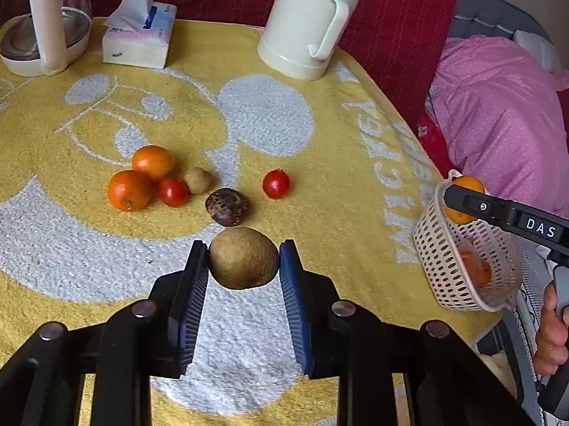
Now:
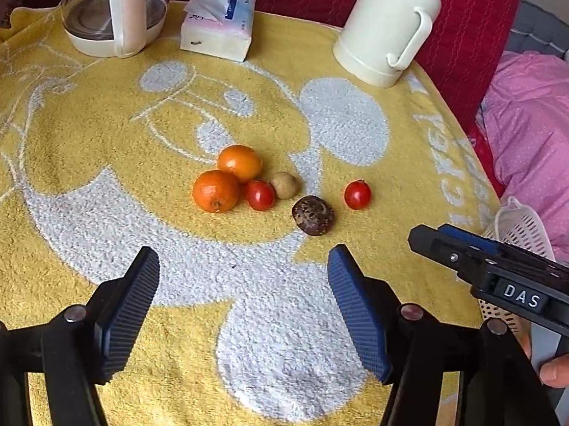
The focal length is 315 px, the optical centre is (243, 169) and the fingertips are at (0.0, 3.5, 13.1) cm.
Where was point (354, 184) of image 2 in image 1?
[271, 174]
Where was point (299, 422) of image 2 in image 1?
[231, 416]
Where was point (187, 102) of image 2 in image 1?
[107, 111]
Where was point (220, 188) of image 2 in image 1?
[130, 186]
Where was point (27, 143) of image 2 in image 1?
out of view
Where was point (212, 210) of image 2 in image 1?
[125, 209]
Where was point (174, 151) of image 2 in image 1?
[94, 158]
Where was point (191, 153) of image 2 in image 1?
[110, 158]
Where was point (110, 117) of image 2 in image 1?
[37, 131]
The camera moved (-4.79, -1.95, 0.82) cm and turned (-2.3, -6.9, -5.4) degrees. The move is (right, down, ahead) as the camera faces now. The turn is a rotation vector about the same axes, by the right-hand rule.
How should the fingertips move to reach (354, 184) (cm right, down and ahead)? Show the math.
In image 1: (271, 174)
Lens distortion: too large to triangulate
Depth by eye ≈ 31.3 cm
Right of the camera ≈ 11.6 cm
Down from the camera ≈ 1.5 cm
Offset = (right, down, depth) − fingertips = (11.6, 1.5, 31.3) − (0.0, 3.5, 13.1) = (11.6, -2.0, 18.2) cm
Between the fingers? no
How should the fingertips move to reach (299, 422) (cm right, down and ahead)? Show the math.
In image 1: (231, 416)
Lens distortion: too large to triangulate
Depth by eye ≈ 18.7 cm
Right of the camera ≈ 4.5 cm
Down from the camera ≈ 20.2 cm
Offset = (right, down, depth) − fingertips = (4.5, 20.2, 18.7) − (0.0, 3.5, 13.1) = (4.5, 16.7, 5.6) cm
Between the fingers? no
